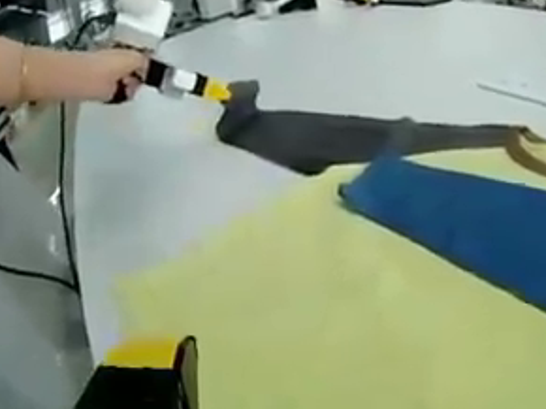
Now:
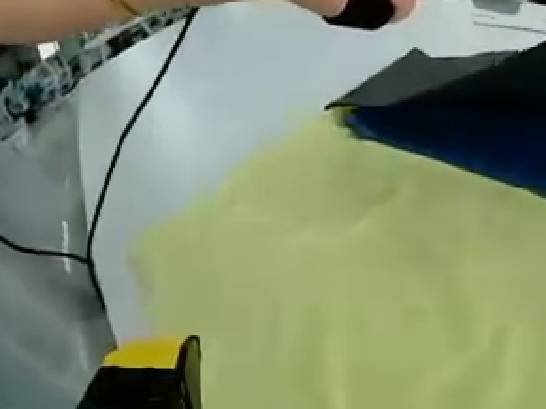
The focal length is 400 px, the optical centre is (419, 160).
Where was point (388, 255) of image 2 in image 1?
[366, 346]
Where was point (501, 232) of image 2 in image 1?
[477, 336]
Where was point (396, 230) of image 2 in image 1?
[376, 321]
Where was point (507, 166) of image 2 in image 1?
[491, 264]
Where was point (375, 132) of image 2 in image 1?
[366, 208]
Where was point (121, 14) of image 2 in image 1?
moved
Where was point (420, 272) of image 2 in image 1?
[395, 368]
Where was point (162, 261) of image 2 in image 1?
[147, 311]
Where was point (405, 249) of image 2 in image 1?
[383, 343]
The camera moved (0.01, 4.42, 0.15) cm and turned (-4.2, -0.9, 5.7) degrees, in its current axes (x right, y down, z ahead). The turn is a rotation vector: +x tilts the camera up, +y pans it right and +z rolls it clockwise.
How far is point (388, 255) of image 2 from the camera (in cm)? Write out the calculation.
Match in image 1: (366, 346)
Lens distortion: too large to triangulate
Depth by eye ≈ 23.5 cm
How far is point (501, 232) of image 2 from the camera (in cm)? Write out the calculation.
Match in image 1: (477, 336)
Lens distortion: too large to triangulate
Depth by eye ≈ 23.4 cm
